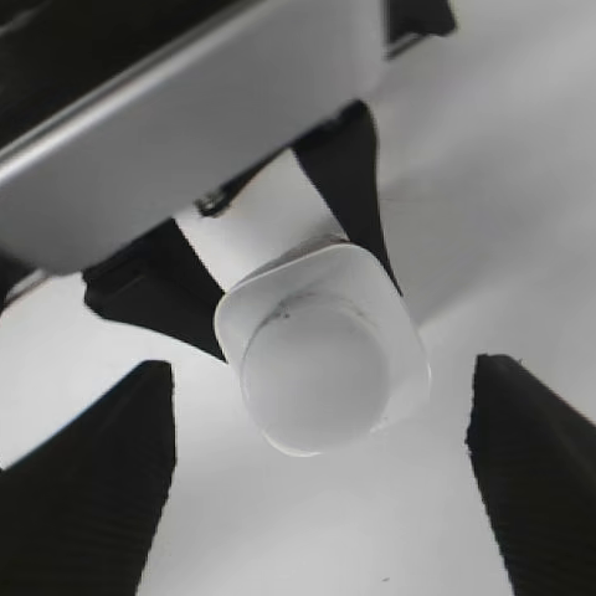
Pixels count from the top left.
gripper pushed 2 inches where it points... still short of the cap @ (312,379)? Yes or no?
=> No.
